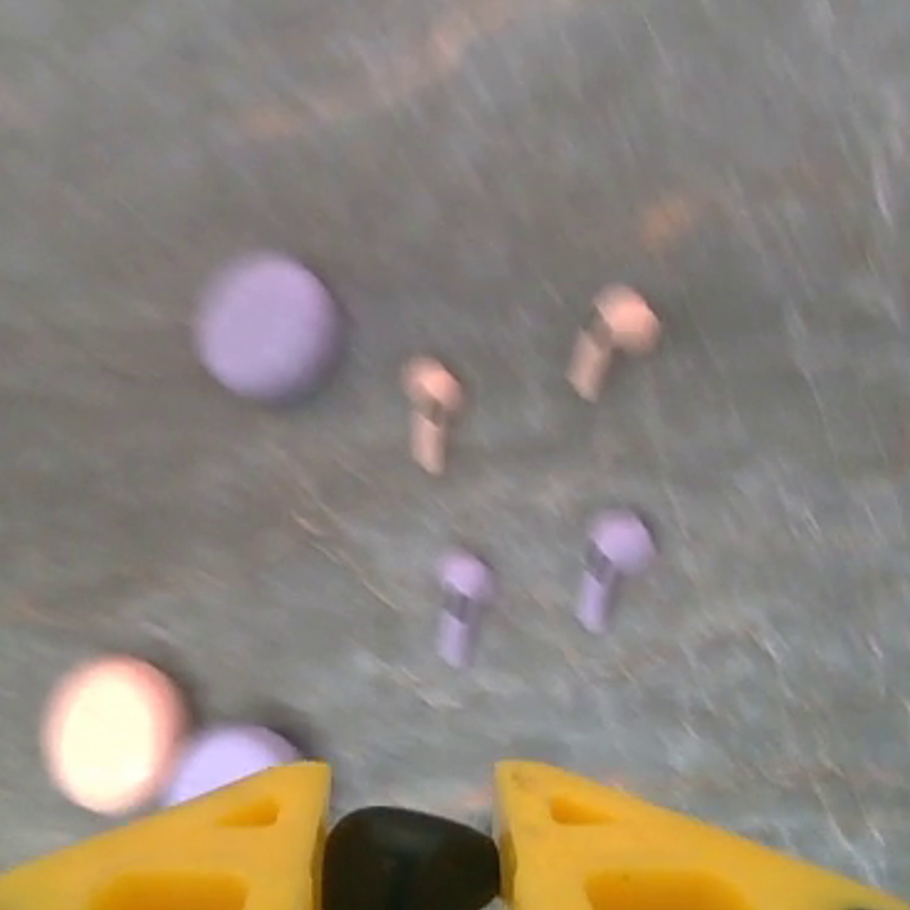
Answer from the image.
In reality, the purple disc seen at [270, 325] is 5.2 centimetres wide.
